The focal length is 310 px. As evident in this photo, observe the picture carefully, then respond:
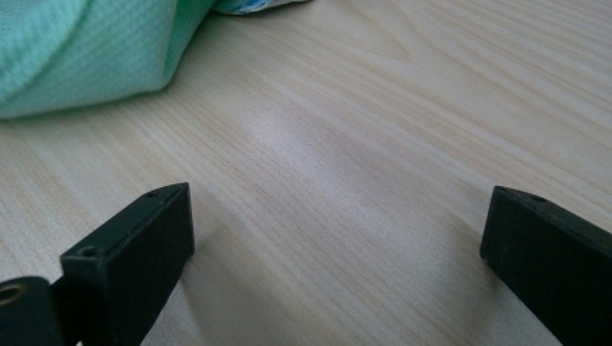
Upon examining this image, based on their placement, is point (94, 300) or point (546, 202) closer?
point (94, 300)

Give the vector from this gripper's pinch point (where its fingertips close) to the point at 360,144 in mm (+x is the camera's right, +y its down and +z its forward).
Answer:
(11, -17, 4)

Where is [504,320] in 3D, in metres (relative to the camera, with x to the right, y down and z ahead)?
(0.057, 0.042, 0.089)

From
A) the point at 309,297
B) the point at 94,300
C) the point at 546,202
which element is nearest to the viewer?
the point at 94,300

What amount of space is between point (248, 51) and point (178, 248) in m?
0.10

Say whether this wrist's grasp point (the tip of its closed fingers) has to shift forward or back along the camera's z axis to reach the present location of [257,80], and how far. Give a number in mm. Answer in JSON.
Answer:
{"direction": "forward", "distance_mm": 18}

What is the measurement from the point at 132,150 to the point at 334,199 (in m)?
0.08

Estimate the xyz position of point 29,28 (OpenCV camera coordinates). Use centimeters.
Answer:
(-8.5, -4.4, 9.6)

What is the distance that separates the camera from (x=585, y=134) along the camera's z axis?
119 mm

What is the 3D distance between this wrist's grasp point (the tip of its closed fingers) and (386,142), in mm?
28

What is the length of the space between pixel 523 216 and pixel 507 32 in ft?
0.38

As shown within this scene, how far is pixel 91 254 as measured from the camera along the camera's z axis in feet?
0.17

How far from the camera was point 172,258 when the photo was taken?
0.233ft

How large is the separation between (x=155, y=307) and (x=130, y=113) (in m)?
0.09

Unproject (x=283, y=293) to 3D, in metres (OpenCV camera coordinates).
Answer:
(-0.006, 0.036, 0.092)

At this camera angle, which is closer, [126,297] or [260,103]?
[126,297]

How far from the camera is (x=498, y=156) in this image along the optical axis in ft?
0.38

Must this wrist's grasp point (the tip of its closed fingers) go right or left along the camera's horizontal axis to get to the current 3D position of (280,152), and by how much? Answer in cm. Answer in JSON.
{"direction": "left", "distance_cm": 1.8}

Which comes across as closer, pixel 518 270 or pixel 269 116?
pixel 518 270

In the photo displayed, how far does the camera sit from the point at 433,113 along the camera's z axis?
4.86 inches

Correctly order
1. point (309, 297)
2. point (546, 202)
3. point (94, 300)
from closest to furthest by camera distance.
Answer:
point (94, 300) < point (546, 202) < point (309, 297)

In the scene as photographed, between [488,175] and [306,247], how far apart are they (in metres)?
0.07

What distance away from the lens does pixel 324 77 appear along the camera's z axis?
13.2 centimetres

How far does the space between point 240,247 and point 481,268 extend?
0.07 m

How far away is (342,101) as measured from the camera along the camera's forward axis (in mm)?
126

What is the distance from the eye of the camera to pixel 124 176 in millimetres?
110

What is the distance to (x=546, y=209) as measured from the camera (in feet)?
0.22
